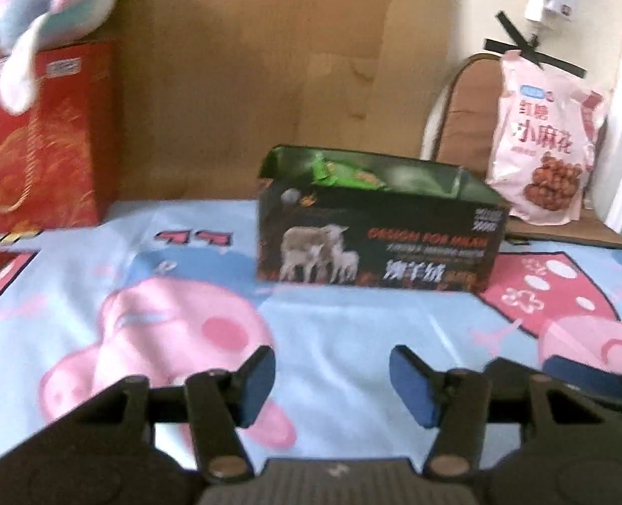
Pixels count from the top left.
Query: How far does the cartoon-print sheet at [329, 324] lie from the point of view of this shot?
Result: 0.260 meters, roughly.
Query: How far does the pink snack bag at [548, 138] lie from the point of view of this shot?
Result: 0.407 meters, roughly.
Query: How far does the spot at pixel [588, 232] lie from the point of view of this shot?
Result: 0.460 meters, roughly.
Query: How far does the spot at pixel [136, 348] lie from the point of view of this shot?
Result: 0.211 meters, roughly.
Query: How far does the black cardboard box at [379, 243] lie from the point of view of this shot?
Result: 0.284 meters, roughly.
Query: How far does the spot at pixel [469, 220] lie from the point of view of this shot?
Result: 0.274 meters, roughly.
